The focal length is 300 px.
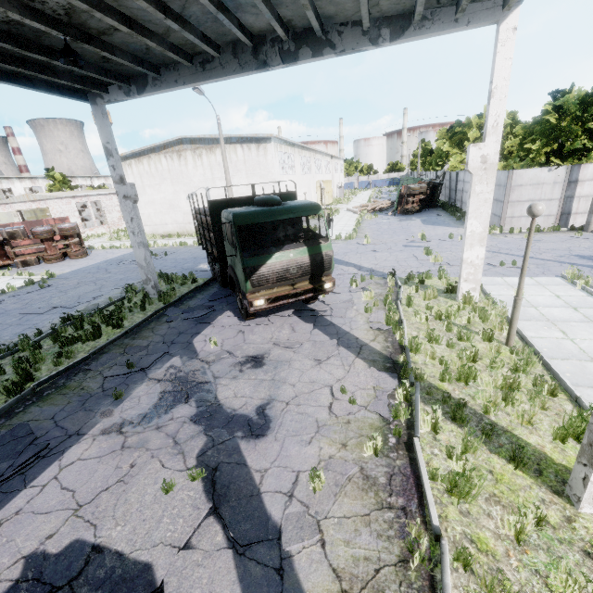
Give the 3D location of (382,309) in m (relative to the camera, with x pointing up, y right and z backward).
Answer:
(-0.43, 2.94, -10.19)

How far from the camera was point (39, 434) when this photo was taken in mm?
6105

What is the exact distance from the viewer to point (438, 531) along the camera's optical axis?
3701mm

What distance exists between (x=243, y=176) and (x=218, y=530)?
27.2 metres

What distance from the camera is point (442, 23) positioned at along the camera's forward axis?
762cm

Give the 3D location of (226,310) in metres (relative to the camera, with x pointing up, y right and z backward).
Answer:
(-0.55, -2.66, -11.28)

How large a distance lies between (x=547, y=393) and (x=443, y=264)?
916 cm

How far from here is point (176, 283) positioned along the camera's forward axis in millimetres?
15172

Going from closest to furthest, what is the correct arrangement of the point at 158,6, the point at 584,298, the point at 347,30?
the point at 158,6
the point at 347,30
the point at 584,298

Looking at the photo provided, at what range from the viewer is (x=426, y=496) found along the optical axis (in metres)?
4.12

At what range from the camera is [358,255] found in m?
17.2

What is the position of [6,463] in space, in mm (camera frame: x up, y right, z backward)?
(-3087, -5361, -5473)

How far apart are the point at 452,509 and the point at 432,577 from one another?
931 millimetres

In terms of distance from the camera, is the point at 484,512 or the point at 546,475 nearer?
the point at 484,512

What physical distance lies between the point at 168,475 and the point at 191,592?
5.75 ft

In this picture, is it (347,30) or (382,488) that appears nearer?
(382,488)

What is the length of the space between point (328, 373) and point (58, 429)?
5.86 meters

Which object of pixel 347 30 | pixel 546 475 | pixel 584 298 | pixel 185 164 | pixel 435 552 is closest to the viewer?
pixel 435 552

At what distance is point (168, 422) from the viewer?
19.9ft

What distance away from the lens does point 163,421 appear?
6.13 metres

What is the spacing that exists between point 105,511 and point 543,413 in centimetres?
754

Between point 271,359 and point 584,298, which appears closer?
point 271,359

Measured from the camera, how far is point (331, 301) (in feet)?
36.2
